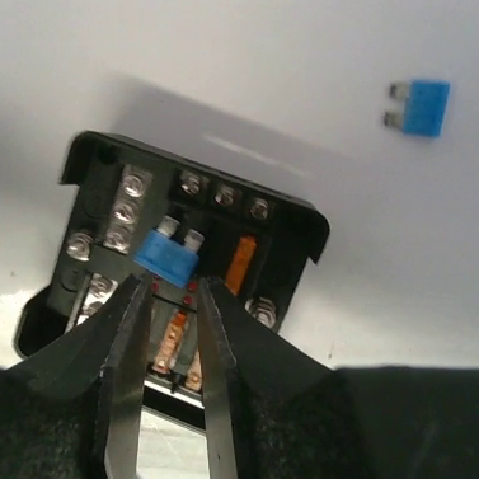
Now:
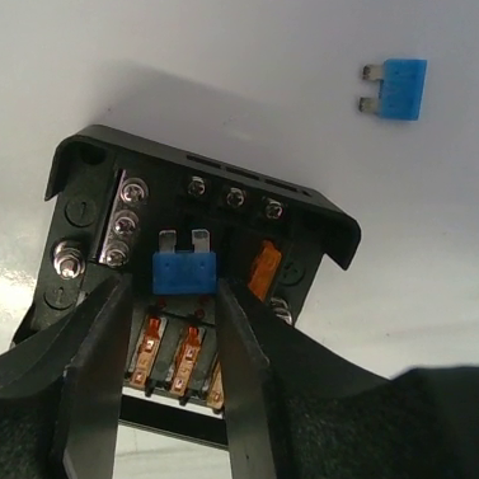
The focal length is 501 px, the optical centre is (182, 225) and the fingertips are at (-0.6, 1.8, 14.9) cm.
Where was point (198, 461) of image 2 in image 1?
[193, 449]
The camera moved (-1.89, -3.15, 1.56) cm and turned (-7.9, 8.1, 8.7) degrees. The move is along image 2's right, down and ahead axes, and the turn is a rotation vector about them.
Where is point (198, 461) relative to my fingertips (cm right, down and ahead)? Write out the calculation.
Match in image 1: (193, 449)
Lens distortion: small
Corrected for the turn = (193, 449) rotated by (7.9, -8.1, -8.7) degrees = (150, 372)
Shift in y = 372 − 461 = -89 px
Pixels from centre = 372 − 225 = 147 px
Depth = (focal length × move down − pixels from centre × move ahead) / shift = (501 × (-3.15) − 147 × 1.56) / (-89) = (-1578.15 − 229.32) / (-89) = -1807.47 / (-89) = 20.3 cm
Right of the camera = (x − centre x) × depth / focal length = (198 − 182) × 20.3 / 501 = 0.6 cm
Down from the camera = (y − centre y) × depth / focal length = (461 − 225) × 20.3 / 501 = 9.6 cm
Offset = (right, down, depth) − fingertips = (0.6, 9.6, 20.3) − (-0.6, 1.8, 14.9) = (1.2, 7.8, 5.4) cm
Would the fingertips close on that exact spot? no
